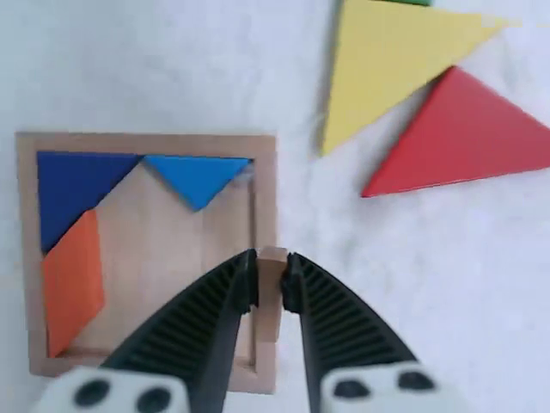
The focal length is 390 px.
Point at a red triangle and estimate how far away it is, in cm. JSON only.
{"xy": [461, 137], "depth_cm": 17.0}
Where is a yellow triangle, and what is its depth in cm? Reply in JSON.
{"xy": [387, 59], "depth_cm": 17.0}
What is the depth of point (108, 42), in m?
0.192
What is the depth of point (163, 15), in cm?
18.7
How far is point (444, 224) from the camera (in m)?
0.183
